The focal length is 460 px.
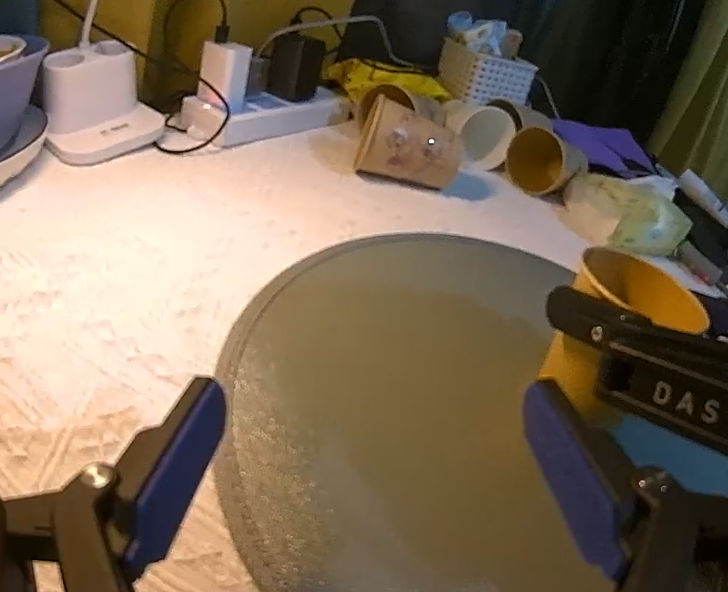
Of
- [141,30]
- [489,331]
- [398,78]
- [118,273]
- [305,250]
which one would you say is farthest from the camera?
[398,78]

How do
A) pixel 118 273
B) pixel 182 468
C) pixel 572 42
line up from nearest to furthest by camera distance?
pixel 182 468, pixel 118 273, pixel 572 42

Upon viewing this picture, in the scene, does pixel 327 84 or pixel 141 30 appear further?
pixel 327 84

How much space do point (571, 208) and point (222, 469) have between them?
0.41 m

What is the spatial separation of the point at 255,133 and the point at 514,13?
60.2 cm

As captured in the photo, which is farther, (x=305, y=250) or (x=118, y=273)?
(x=305, y=250)

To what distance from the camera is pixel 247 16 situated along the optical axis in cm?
37.5

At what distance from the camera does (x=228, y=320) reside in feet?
0.72

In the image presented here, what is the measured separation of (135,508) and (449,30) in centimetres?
58.6

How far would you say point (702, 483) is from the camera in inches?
7.55

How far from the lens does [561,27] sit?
910mm

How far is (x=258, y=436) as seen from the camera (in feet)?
0.57

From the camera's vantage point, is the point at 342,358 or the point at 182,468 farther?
the point at 342,358

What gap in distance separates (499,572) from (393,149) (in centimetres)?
31.1

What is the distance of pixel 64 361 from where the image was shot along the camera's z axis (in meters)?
0.17

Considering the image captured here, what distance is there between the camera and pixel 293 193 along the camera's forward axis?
1.108ft

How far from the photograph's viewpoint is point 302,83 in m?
0.42

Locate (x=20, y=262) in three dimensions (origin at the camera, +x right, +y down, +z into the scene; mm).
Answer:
(-191, -15, 201)

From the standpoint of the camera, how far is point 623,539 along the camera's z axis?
2.52 inches

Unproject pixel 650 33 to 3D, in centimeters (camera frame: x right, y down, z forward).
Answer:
(71.7, -63.9, 82.8)

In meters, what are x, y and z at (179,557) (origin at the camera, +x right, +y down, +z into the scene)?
(-0.062, 0.089, 0.127)

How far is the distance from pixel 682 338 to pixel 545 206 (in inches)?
13.78

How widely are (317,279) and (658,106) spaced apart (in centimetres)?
110.6
